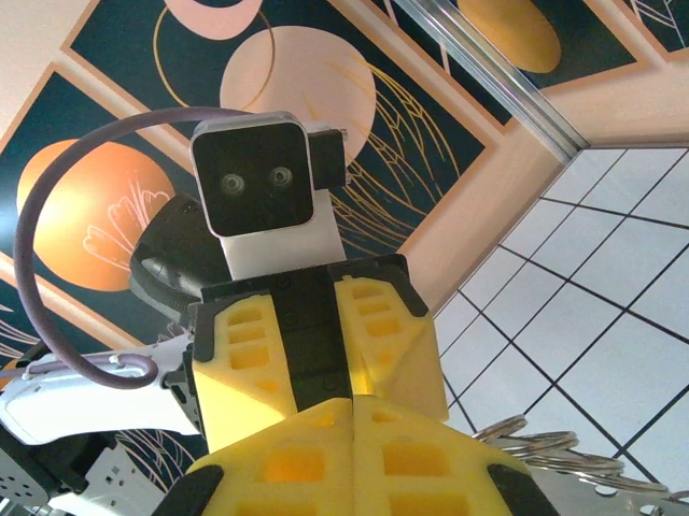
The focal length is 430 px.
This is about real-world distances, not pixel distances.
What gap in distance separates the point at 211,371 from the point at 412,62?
685 mm

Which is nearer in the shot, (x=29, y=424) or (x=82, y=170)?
(x=29, y=424)

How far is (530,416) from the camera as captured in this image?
429mm

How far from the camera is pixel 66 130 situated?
0.675m

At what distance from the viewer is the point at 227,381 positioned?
0.112 metres

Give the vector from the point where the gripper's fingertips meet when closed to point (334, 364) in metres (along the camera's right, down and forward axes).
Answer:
(-0.006, 0.007, 0.080)

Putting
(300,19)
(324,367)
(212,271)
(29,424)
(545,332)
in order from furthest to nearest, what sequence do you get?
(300,19), (545,332), (29,424), (212,271), (324,367)

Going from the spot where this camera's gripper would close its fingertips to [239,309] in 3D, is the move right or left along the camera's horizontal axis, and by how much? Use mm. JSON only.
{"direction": "left", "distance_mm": 38}

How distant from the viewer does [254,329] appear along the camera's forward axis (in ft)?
0.442

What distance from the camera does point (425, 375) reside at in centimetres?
12.0

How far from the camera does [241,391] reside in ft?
0.354

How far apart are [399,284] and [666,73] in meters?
0.484

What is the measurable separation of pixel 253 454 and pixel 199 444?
88.2 cm

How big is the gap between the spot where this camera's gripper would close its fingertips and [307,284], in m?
0.086

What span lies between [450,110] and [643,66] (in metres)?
0.289

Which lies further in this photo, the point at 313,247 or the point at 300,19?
the point at 300,19

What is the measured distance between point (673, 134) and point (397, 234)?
40.5 cm

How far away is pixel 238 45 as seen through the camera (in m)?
0.663

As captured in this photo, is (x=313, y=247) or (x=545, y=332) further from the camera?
(x=545, y=332)

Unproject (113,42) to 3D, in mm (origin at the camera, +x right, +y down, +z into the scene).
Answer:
(-355, -339, 649)

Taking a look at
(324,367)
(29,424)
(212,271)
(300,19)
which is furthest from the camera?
(300,19)

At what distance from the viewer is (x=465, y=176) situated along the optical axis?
73.6cm

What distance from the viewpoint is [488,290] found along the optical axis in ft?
2.107

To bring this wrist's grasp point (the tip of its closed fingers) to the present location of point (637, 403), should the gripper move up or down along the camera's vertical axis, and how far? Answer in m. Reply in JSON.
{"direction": "down", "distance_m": 0.082}

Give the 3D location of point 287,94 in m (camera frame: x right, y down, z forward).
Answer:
(-0.091, -0.273, 0.686)

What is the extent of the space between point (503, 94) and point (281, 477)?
2.443 ft

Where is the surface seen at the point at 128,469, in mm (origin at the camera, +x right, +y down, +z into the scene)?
(-230, 221, 450)
